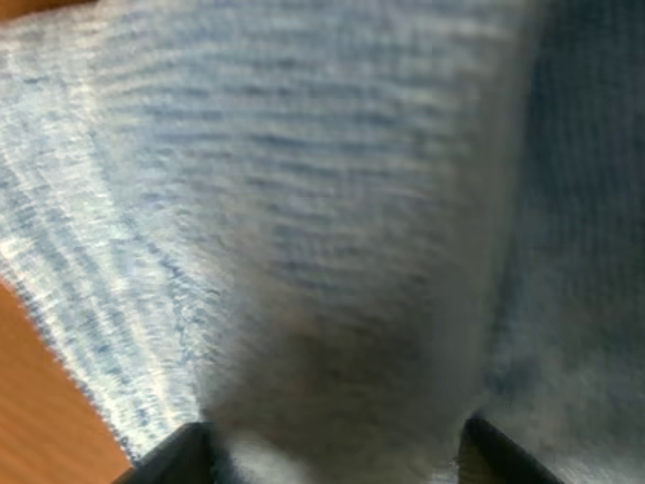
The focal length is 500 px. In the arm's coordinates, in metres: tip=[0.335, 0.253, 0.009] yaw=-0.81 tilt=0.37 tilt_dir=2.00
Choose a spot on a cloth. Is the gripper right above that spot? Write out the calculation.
Cloth: pixel (361, 221)
Spot straight below the gripper: (339, 439)
Offset right in the picture ~ 0.004 m
Offset up in the picture ~ 0.045 m
Picture right, in the arm's axes = (cos(yaw), sin(yaw)) = (cos(-0.81), sin(-0.81)) = (0.689, -0.724)
Picture up, in the arm's axes = (-sin(yaw), cos(yaw)) = (0.724, 0.689)
Move = offset right * picture right + offset up * picture up = 0.004 * (0.689, -0.724) + 0.045 * (0.724, 0.689) = (0.035, 0.028) m
Goal = tip + move = (0.335, 0.253) + (0.035, 0.028) = (0.370, 0.281) m
Distance to move = sqrt(0.035**2 + 0.028**2) = 0.045 m
Lined up (within 0.02 m)? 0.045 >= 0.02, so no
